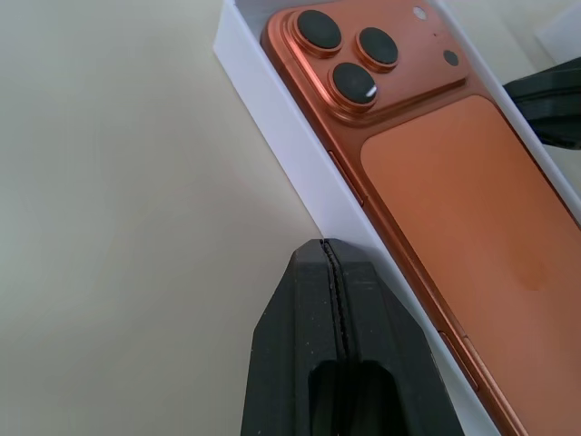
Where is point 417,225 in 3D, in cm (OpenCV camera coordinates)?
(3.2, 0.2, 9.1)

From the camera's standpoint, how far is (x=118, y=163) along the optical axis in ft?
0.322

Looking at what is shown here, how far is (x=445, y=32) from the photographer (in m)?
0.119

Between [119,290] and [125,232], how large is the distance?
15 mm

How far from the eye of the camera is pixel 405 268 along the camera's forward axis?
89mm

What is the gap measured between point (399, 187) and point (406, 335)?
0.043 metres

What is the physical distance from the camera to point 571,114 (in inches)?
4.97

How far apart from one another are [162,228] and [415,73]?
87 mm

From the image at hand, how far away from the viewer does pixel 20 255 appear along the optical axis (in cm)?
8.4

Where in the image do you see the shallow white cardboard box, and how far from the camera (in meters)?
[300, 154], 0.100 meters

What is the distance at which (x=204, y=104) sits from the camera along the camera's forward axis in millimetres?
112

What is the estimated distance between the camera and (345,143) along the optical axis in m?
0.093

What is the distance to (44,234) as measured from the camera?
87 mm

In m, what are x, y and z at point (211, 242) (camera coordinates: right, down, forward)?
(-0.022, 0.006, 0.099)

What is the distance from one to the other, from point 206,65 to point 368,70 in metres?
0.053
